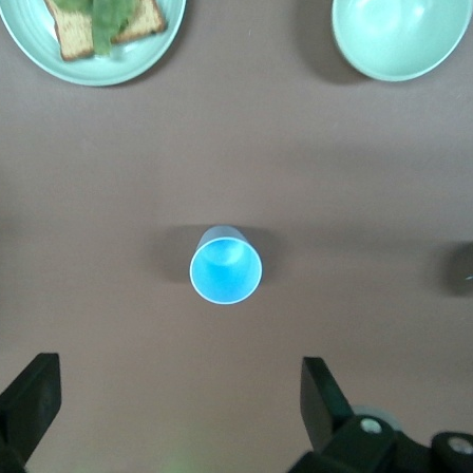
Q1. Fingertips to the blue cup located at (226, 267), what's the distance in inches?
A1. 13.4

